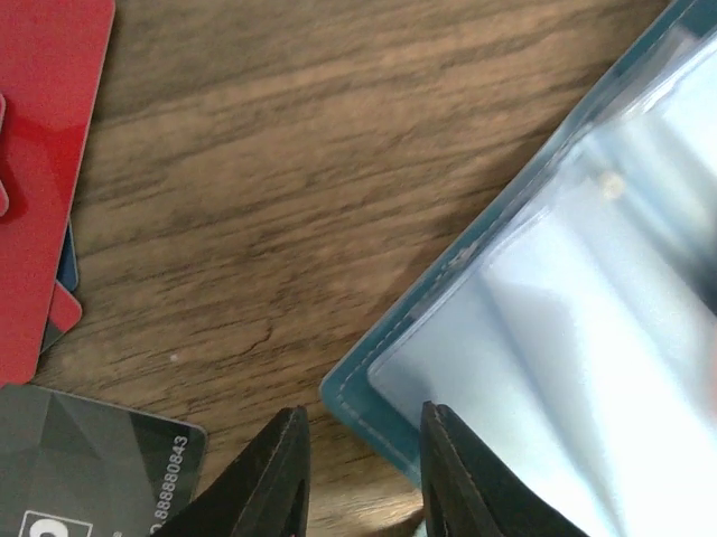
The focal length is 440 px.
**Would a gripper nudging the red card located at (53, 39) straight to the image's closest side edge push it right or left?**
Left.

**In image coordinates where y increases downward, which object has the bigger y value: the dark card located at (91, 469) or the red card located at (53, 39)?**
The dark card.

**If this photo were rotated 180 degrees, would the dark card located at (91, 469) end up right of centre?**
Yes.

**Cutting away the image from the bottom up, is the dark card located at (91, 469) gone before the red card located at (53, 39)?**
Yes.

